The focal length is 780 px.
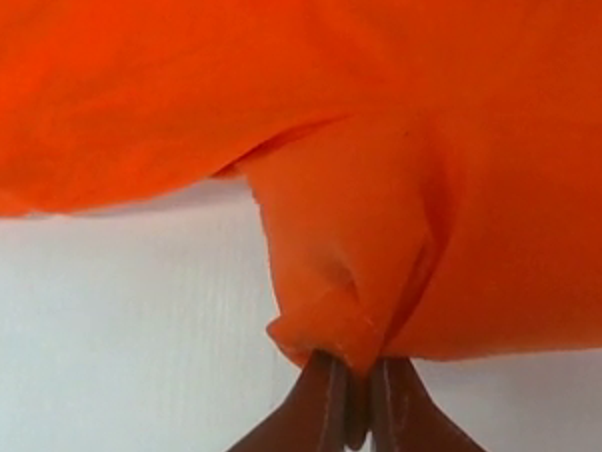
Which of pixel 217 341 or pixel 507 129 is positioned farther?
pixel 217 341

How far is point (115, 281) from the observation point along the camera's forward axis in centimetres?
30.7

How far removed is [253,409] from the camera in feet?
0.90

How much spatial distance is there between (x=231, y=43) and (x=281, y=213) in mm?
74

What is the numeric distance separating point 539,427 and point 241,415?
105 millimetres

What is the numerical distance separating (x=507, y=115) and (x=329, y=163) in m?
0.06

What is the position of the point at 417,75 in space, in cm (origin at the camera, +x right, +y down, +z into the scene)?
(3.9, -5.0, 26.4)

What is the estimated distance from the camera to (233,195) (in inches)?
11.39

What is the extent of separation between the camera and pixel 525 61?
25.0 centimetres

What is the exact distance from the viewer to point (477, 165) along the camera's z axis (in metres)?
0.25

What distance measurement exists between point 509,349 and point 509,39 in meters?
0.10

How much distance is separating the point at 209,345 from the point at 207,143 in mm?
73

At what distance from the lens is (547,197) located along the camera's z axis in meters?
0.24

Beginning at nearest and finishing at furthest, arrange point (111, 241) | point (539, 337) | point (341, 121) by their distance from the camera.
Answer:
point (539, 337), point (341, 121), point (111, 241)

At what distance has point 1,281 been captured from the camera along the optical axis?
0.33 m

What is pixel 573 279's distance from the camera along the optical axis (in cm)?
22.9

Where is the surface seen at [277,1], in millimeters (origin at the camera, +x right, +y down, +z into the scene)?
(-8, -81, 289)

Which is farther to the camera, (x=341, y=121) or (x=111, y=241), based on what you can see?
(x=111, y=241)

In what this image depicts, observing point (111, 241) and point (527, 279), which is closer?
point (527, 279)

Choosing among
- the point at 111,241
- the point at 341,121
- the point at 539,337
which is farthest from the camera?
the point at 111,241

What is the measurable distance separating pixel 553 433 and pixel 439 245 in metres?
0.07

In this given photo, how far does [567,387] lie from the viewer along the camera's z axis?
9.12 inches

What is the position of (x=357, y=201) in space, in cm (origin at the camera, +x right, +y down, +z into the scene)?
(1.8, -0.8, 25.1)
